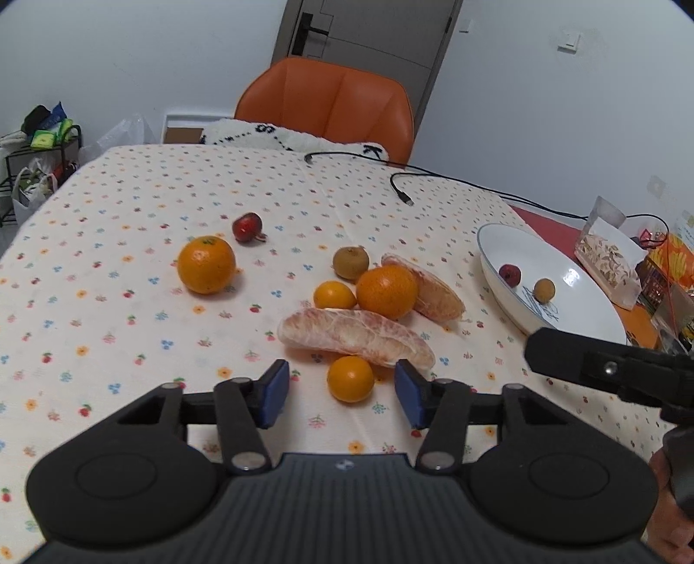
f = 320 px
[request] If the tissue box seen at column 607, row 260 were slid sideways to the farther side edge of the photo, which edge would it reach, left or right?
(A) left (B) right
[reply] (A) left
[request] If I tell someone to run a cable straight from the camera to one object, which needs less cable, the small orange seen at column 350, row 378 or the red fruit seen at column 247, row 227?
(A) the small orange (B) the red fruit
[reply] (A) the small orange
[request] To carry something from the red fruit seen at column 247, row 227 over to the peeled pomelo segment, which direction in the camera image does the arm travel, right or left?
(A) right (B) left
[reply] (A) right
[request] Which wording, closer to or farther from, turns 'the small orange seen at column 350, row 378 is ___ the lens than the kiwi' into a correct statement?
(A) closer to (B) farther from
[reply] (A) closer to
